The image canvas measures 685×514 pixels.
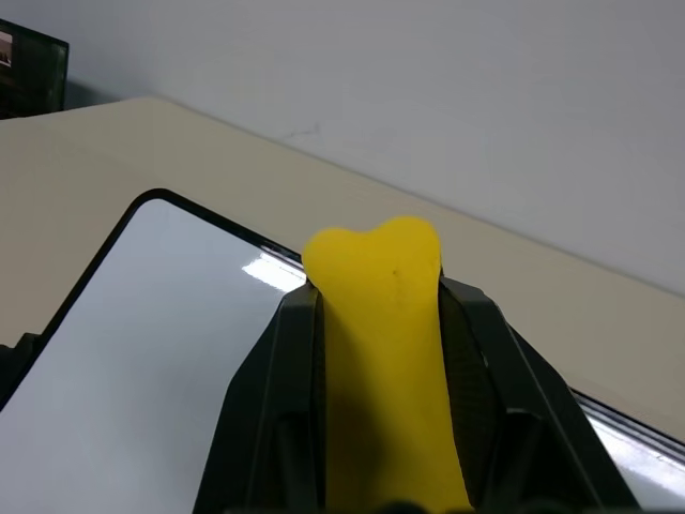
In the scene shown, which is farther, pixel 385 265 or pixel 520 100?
pixel 520 100

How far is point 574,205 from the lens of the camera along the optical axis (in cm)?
42.7

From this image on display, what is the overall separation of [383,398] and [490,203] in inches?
16.88

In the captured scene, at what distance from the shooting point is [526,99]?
40.9 centimetres

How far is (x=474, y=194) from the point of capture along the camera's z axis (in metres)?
0.478

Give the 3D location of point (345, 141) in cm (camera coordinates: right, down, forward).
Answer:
(1.0, -14.7, 54.2)

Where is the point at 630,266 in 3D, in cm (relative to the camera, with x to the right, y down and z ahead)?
(29.8, 1.0, 42.4)

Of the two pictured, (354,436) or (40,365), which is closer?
(354,436)

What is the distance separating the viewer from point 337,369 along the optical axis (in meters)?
0.090

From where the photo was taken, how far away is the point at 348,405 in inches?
3.46

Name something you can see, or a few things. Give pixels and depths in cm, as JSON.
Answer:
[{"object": "eraser", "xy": [376, 353], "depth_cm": 8.9}]

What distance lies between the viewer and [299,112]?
561mm

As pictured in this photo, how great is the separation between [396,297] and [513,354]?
0.093ft

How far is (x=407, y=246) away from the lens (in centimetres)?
9.3

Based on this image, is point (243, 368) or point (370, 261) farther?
point (370, 261)

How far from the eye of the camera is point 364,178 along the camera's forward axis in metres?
0.548

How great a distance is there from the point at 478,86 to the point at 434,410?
1.366 ft

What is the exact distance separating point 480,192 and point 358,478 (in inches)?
17.15
